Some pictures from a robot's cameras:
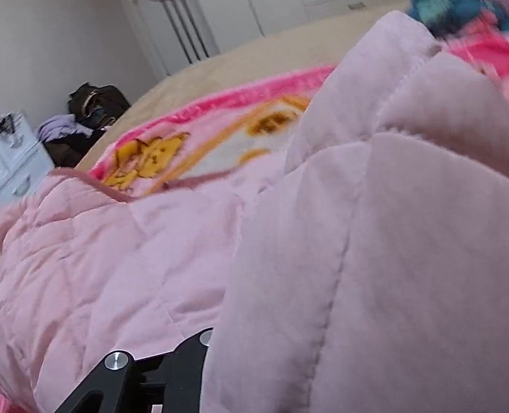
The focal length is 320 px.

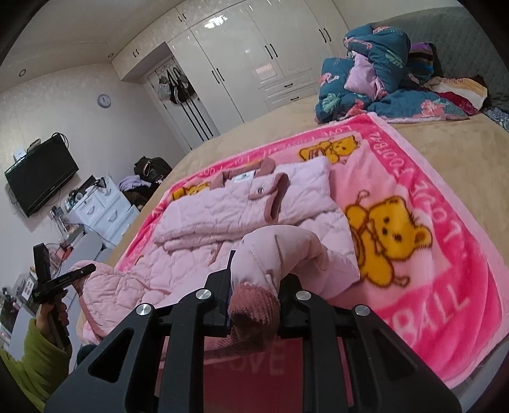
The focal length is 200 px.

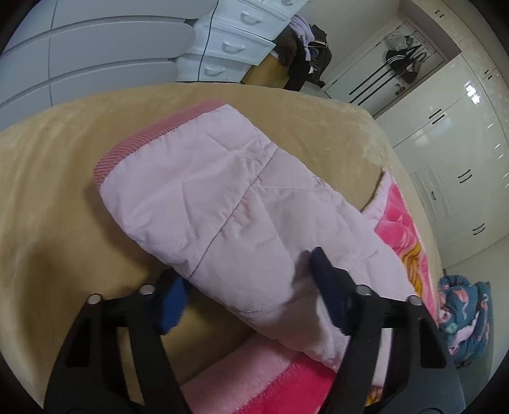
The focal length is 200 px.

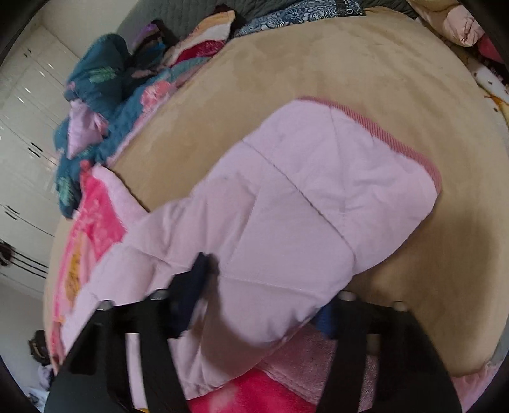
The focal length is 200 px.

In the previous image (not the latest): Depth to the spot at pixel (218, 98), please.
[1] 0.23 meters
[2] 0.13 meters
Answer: [1] 0.23 meters
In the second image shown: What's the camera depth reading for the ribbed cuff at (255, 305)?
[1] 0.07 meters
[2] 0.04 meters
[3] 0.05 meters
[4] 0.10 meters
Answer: [1] 0.07 meters
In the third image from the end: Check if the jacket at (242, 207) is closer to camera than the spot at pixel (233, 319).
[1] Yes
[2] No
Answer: [2] No
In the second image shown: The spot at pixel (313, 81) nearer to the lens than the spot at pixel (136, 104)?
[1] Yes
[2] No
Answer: [1] Yes
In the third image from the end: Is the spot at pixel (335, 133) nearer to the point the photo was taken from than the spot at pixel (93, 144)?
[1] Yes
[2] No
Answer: [1] Yes
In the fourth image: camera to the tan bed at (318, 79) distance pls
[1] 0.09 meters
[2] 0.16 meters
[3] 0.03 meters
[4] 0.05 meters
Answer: [2] 0.16 meters
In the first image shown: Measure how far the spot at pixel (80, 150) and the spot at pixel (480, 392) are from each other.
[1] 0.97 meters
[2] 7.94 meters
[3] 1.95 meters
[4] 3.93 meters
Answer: [3] 1.95 meters
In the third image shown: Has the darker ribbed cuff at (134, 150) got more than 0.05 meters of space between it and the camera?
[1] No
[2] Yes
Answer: [2] Yes
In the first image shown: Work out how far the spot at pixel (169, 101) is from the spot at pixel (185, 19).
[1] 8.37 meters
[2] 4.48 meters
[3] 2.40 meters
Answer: [3] 2.40 meters
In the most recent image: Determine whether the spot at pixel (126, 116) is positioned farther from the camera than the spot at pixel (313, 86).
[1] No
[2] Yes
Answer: [2] Yes
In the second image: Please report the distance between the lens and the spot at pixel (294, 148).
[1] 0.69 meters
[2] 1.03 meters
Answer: [1] 0.69 meters
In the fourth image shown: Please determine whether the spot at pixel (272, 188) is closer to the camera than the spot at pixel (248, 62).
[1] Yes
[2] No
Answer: [1] Yes
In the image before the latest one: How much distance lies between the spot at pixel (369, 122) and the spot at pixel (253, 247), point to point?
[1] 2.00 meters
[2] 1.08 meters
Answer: [2] 1.08 meters
